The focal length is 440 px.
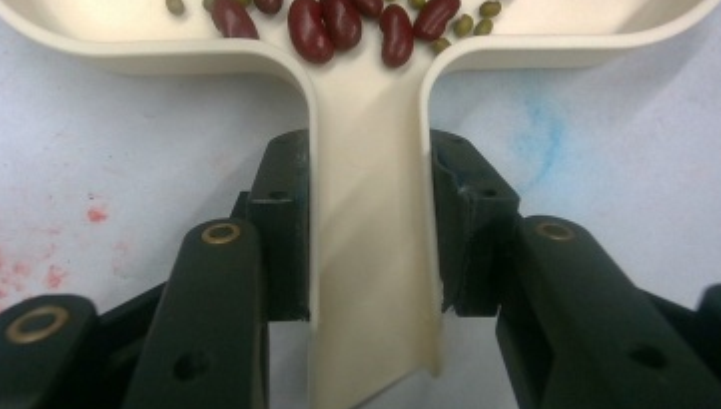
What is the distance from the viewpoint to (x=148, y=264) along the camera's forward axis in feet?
0.35

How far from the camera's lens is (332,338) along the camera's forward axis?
9.7cm

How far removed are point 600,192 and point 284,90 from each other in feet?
0.28

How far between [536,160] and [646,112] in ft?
0.11

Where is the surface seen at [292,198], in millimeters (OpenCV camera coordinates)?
(-12, -1, 74)

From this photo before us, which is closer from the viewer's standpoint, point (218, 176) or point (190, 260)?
point (190, 260)

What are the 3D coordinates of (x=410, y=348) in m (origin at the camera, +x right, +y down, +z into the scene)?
(0.011, 0.032, 0.098)

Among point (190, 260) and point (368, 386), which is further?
point (368, 386)

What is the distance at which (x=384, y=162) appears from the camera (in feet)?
0.34

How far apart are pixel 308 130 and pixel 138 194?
4.7 centimetres

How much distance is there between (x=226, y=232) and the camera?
73mm

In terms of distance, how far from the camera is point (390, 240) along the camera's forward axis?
0.10 meters

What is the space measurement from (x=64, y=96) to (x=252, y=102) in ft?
0.16

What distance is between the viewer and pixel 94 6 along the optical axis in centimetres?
10.2

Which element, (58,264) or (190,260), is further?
(58,264)

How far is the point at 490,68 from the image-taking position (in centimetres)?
11.0

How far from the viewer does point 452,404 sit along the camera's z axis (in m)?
0.11

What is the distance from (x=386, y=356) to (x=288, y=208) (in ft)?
0.15

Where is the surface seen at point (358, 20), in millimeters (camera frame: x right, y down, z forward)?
(-1, -44, 102)

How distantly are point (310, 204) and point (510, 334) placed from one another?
46 mm

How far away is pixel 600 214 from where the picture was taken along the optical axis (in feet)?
0.37
